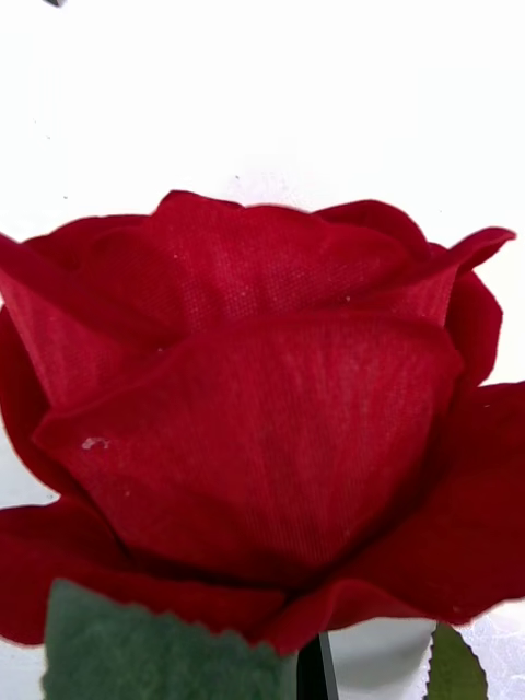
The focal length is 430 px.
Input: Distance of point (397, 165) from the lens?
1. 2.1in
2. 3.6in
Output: 2.
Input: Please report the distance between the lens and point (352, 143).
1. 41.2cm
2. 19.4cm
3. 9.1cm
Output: 3.
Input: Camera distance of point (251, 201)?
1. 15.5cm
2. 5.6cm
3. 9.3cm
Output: 3.
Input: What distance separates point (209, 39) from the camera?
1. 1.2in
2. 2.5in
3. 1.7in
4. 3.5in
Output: 4.
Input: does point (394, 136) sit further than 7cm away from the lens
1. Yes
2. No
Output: 1.
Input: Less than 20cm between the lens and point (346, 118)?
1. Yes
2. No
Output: 1.
